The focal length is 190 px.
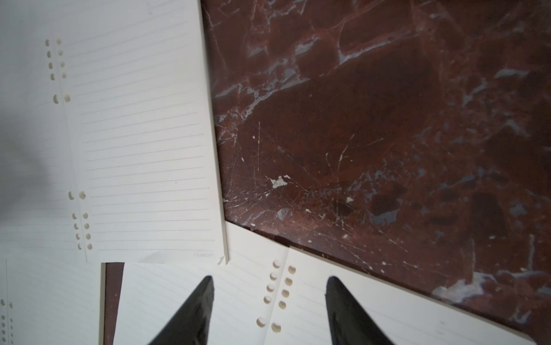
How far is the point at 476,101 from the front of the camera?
0.115 metres

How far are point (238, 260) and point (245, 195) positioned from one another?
0.163 ft

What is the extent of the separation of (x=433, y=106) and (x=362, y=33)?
6.2cm

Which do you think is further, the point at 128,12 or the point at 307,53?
the point at 128,12

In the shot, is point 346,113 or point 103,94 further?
point 103,94

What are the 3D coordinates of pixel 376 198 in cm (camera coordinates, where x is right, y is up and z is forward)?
(7.3, -1.6, 13.2)

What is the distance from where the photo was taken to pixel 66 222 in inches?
7.91

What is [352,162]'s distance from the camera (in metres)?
0.134

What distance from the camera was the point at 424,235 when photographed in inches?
5.00

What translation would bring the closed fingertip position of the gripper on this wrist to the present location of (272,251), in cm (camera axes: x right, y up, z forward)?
(0.2, -0.5, 5.4)

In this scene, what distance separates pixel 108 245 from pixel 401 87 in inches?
10.93

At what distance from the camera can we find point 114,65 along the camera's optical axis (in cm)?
17.4

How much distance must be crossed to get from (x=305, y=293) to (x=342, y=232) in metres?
0.051

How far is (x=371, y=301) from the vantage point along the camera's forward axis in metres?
0.134

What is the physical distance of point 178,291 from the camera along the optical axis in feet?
0.573

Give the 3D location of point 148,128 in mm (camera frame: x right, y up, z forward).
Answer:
(-105, 36, 169)

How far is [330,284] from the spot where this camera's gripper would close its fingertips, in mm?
28

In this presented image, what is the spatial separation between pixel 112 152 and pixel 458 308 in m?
0.292

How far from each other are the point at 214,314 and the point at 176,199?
0.321ft

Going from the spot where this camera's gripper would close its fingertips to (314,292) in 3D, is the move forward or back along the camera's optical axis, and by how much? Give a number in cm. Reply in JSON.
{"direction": "forward", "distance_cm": 4.8}

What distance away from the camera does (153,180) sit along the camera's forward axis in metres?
0.171

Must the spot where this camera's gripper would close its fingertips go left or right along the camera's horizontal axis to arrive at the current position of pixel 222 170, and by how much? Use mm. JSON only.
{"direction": "left", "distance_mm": 39}

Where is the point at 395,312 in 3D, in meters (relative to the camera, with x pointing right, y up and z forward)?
(0.085, -0.088, 0.131)

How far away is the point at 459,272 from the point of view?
12.4cm

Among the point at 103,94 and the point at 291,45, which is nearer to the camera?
the point at 291,45

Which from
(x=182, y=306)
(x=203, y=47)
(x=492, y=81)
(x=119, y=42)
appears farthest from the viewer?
(x=119, y=42)

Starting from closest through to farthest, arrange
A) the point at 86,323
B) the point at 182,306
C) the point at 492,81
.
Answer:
the point at 182,306
the point at 492,81
the point at 86,323
